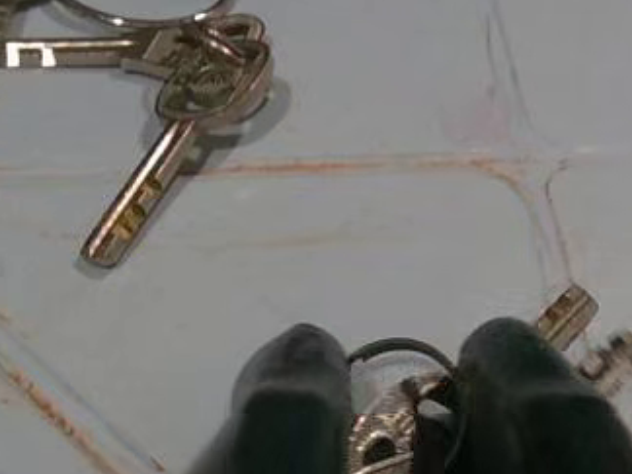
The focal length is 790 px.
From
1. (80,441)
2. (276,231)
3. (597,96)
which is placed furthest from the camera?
(597,96)

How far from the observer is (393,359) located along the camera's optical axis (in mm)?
114

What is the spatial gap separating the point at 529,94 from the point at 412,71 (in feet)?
0.082

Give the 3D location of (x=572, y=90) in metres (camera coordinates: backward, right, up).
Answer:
(-0.169, 0.054, 0.031)

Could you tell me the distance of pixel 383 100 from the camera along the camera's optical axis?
0.533ft

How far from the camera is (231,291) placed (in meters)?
0.123

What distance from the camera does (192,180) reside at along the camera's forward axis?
14.1cm

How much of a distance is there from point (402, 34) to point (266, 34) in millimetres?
30

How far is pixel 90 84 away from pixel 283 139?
39 mm

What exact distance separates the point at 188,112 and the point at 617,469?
100 millimetres

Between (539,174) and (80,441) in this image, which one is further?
(539,174)

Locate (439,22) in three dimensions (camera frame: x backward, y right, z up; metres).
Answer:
(-0.185, 0.028, 0.049)

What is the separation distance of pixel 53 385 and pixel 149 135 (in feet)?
0.182

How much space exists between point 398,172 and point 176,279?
1.84 inches

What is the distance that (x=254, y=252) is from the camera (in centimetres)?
13.0

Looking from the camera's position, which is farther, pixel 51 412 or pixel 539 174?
pixel 539 174

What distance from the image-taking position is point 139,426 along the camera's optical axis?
0.105m

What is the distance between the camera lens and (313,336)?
11.1 centimetres

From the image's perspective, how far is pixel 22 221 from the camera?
5.18 inches

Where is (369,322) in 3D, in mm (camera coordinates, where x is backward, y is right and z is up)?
(-119, 8, -13)

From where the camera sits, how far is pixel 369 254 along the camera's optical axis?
131 millimetres

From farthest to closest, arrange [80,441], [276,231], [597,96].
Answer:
[597,96], [276,231], [80,441]
